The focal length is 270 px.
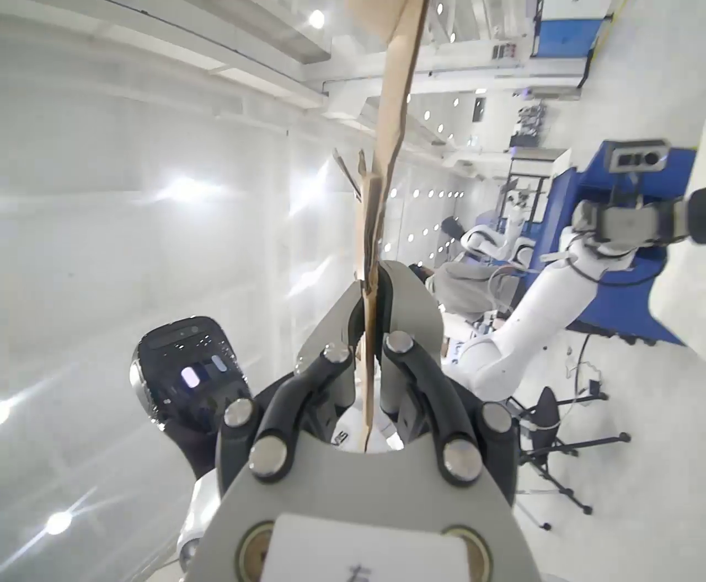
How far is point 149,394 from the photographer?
1.324 feet

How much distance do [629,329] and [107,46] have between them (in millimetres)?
4821

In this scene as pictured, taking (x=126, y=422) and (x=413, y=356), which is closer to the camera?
(x=413, y=356)

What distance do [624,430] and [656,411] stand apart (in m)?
0.28

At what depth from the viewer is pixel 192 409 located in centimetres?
41.4

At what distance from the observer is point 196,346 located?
1.504ft

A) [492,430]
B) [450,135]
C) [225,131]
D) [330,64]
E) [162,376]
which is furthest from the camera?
[450,135]

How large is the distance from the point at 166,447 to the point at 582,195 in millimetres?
4882

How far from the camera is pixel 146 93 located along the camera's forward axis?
8.998ft

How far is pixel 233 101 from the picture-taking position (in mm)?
3493

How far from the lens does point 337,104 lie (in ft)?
14.55

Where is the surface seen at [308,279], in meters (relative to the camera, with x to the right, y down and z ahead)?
(-1.009, 0.051, 4.717)

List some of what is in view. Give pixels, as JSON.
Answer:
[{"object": "sheet", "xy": [380, 221]}]

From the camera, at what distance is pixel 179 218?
3.16 metres

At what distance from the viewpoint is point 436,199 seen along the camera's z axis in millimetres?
7215

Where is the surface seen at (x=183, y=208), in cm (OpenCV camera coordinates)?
(-230.9, -85.2, 319.3)

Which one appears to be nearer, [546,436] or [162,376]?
[162,376]

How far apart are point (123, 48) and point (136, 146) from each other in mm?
1033
